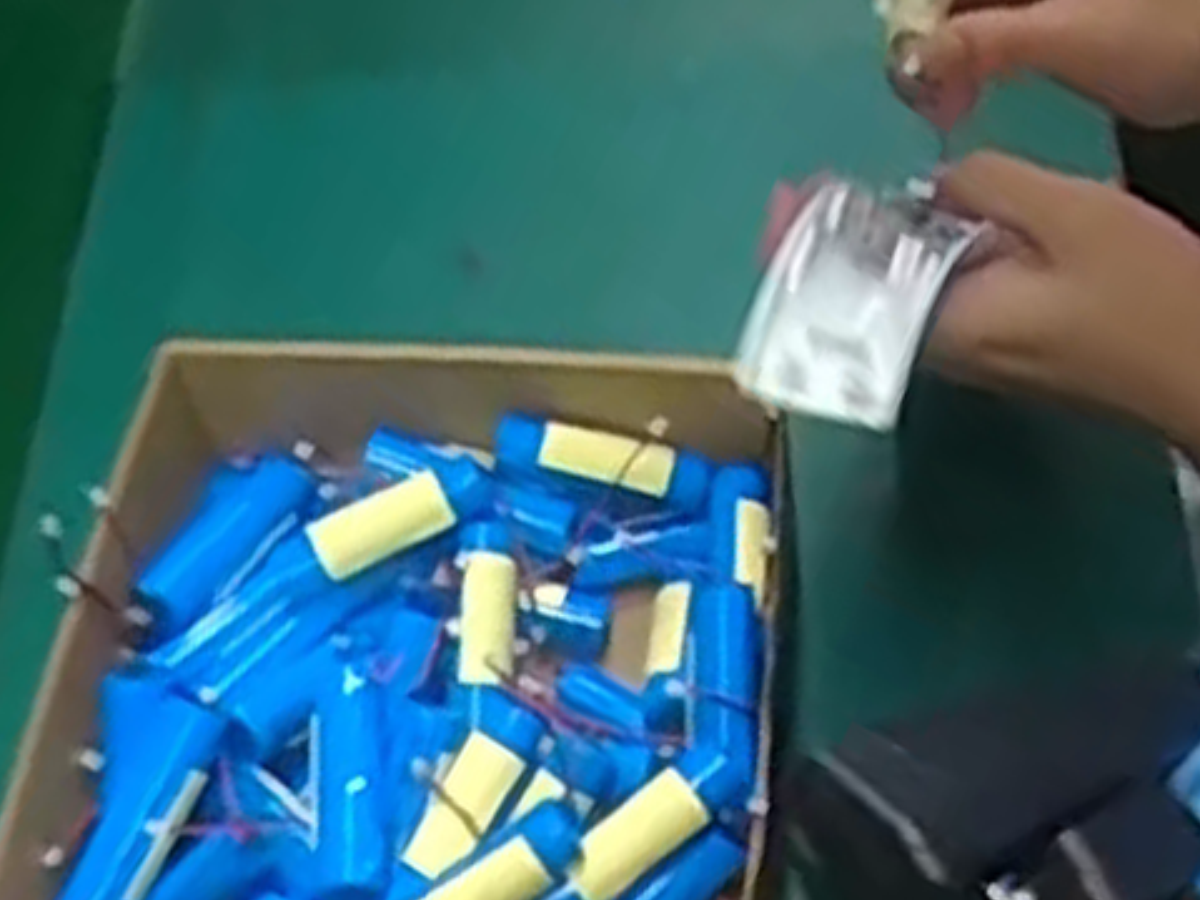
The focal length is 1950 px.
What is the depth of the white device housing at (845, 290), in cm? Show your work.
Edges: (907, 189), (800, 417)
Actual size ≈ 6.4 cm
Size in the image = sqrt((907 - 800)^2 + (417 - 189)^2) = 252 px
Depth = focal length * actual size / size in the image = 1950 * 6.4 / 252 = 49.5 cm
